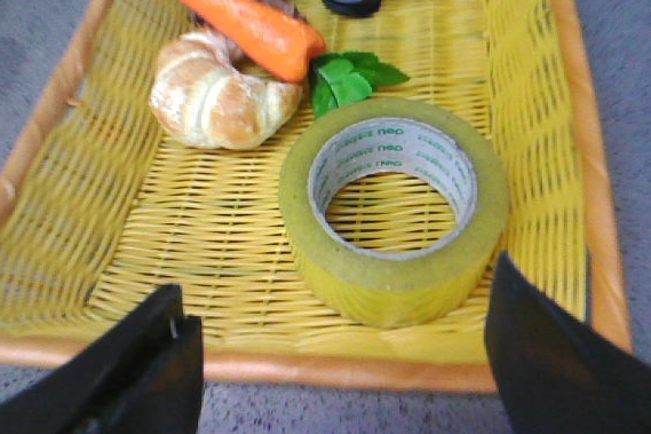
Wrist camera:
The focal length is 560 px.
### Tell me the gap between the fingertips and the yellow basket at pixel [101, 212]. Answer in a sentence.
The distance separating the yellow basket from the fingertips is 24.3 centimetres.

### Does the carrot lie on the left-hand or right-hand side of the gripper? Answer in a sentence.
With the gripper as reference, the carrot sits to the left.

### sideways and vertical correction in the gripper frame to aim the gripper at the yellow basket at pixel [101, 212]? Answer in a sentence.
It's 13.3 centimetres to the left and 6.7 centimetres down in the gripper's frame.

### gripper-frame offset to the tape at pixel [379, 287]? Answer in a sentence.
Go 1.8 centimetres to the right, 6.4 centimetres down and 11.2 centimetres forward.

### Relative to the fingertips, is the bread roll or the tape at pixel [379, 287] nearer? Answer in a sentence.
From the fingertips, the nearer of the bread roll and the tape is the tape.

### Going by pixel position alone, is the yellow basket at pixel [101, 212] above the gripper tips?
Yes.

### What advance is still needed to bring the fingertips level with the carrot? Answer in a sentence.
Along the gripper's pointing direction, the carrot lies ahead of the fingertips by 25.9 centimetres.

